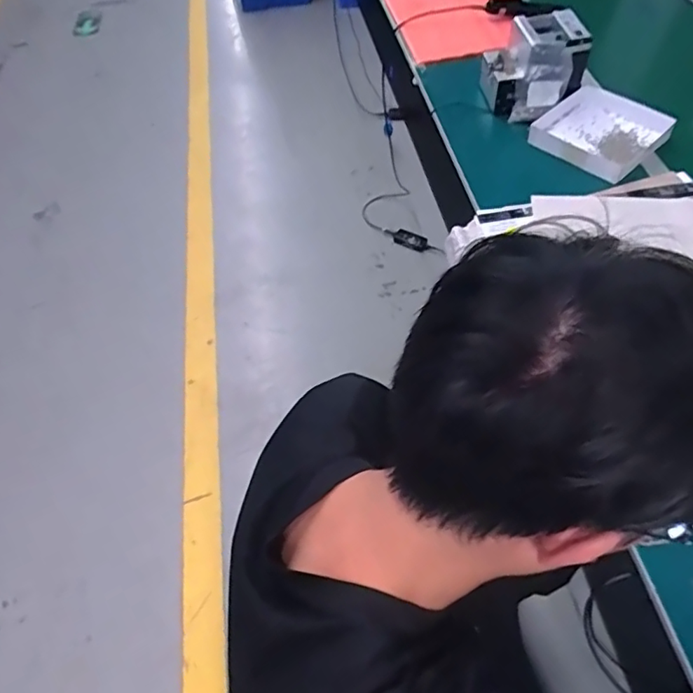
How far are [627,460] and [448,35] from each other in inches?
56.29

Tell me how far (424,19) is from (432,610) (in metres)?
1.494

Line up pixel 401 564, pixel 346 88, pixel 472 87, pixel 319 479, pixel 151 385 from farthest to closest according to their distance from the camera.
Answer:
pixel 346 88, pixel 151 385, pixel 472 87, pixel 319 479, pixel 401 564

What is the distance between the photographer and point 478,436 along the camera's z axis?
279 millimetres

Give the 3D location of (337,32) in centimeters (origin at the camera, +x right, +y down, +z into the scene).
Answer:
(-3.8, -125.2, 219.6)

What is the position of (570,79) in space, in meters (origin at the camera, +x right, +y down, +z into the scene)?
(0.460, -0.550, 1.137)

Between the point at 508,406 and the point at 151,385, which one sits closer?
the point at 508,406

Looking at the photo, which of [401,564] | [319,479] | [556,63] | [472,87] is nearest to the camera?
[401,564]

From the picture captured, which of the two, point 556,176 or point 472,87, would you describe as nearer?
point 556,176

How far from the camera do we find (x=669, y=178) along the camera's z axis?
1.045 meters

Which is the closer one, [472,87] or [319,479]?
[319,479]

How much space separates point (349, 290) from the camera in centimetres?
193.1

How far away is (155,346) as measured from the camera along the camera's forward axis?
63.53 inches

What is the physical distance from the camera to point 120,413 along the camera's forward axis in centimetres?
158.8

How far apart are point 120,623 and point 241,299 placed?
998 mm

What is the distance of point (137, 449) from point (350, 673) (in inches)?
54.19

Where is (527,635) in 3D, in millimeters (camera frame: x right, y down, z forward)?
(435, 693, 1323)

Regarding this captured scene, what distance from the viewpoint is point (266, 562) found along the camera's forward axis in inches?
15.95

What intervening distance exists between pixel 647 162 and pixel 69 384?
1532 mm

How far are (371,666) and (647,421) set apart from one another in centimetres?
22.1

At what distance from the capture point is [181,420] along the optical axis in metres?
1.575

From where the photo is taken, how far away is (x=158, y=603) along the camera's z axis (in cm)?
133.2

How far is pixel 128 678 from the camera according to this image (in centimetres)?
123.9
